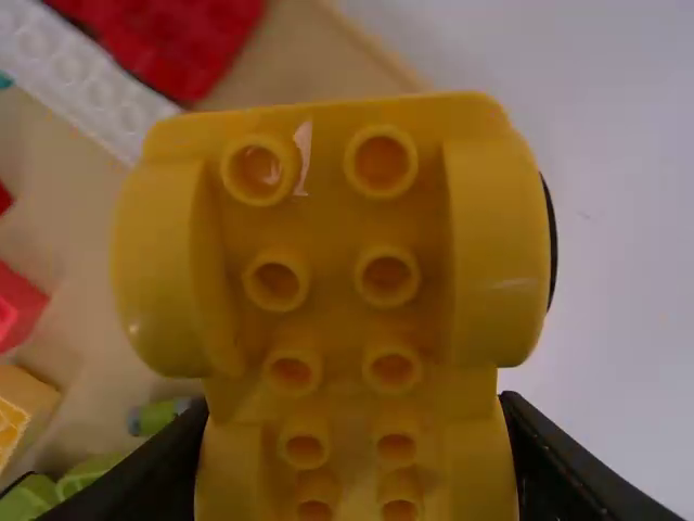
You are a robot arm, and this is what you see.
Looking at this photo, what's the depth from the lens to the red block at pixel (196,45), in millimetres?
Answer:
169
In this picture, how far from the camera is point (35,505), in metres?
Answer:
0.211
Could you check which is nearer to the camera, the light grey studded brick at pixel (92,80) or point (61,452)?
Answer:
light grey studded brick at pixel (92,80)
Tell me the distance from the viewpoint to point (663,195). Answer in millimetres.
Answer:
192
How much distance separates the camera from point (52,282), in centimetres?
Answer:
21.6
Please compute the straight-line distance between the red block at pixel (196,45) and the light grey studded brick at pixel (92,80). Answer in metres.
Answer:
0.052
